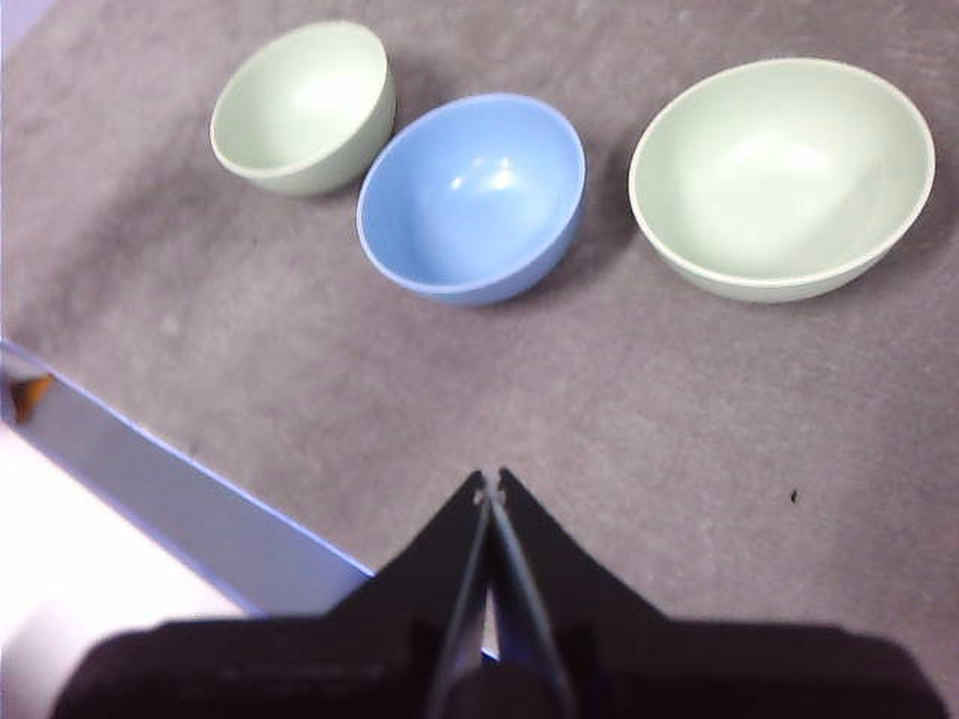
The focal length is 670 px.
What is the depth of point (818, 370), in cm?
33.8
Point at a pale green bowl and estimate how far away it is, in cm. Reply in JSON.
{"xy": [304, 105], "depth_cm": 51.8}
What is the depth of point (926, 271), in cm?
34.3
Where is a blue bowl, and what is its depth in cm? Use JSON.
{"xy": [472, 198], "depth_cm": 44.4}
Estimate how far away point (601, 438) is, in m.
0.36
